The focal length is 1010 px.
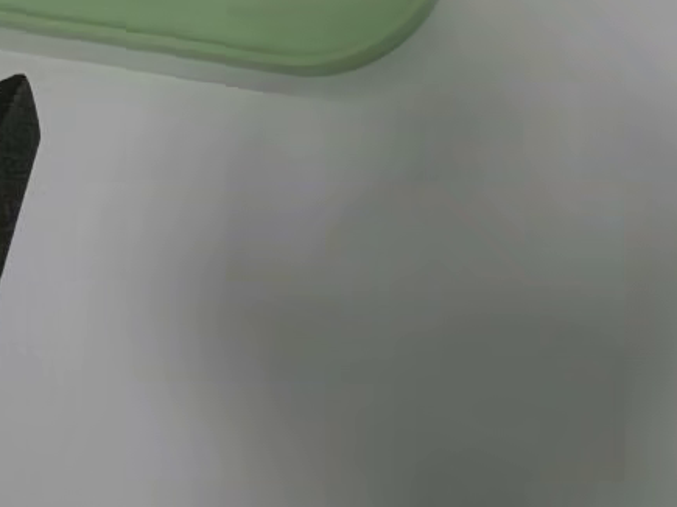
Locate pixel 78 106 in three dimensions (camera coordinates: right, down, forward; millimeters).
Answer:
(-71, -41, 275)

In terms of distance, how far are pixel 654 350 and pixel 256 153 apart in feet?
0.35

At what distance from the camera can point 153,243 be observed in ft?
0.85

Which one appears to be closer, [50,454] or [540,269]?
[540,269]

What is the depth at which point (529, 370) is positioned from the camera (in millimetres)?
227

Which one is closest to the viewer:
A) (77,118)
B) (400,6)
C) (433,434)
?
(433,434)

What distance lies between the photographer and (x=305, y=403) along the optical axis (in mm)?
240

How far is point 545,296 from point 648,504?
1.89 inches

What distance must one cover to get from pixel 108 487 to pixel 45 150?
0.300ft

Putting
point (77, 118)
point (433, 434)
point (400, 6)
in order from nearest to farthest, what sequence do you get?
point (433, 434) < point (400, 6) < point (77, 118)

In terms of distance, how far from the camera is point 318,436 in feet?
0.78

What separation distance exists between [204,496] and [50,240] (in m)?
0.08

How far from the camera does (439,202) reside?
240mm

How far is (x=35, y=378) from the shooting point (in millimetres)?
262

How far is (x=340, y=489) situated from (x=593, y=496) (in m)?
0.06

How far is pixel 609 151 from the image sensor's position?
0.23 metres

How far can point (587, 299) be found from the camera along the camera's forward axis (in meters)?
0.23

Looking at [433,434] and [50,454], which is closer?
[433,434]

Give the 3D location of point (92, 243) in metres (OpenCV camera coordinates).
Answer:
(-0.064, -0.003, 0.265)

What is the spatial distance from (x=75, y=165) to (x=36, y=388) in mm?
59

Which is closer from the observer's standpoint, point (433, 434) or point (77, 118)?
point (433, 434)

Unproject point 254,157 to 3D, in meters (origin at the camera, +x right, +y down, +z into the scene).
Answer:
(-0.021, -0.025, 0.256)

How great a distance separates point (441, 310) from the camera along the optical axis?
0.772 feet
